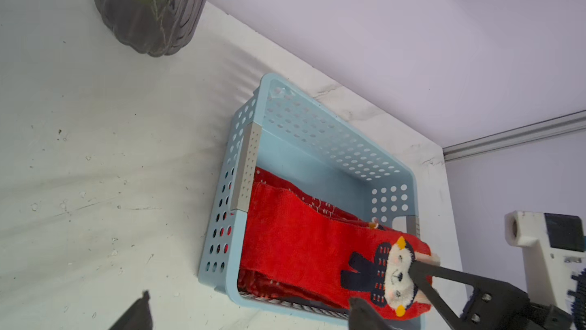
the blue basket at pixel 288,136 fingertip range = 29.5 centimeters
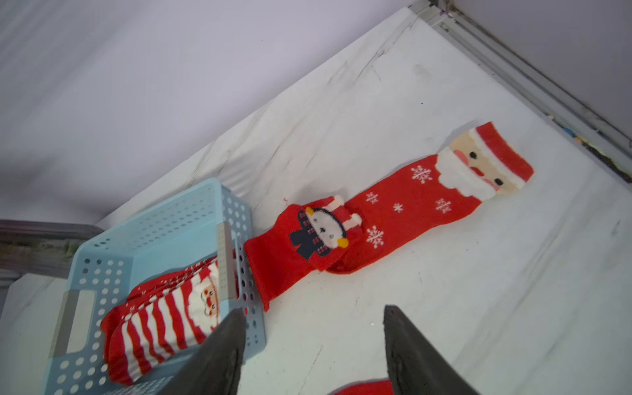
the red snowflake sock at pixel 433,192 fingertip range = 22.5 centimeters
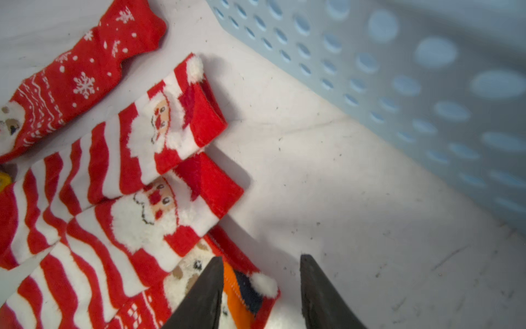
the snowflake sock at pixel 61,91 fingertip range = 24.5 centimeters
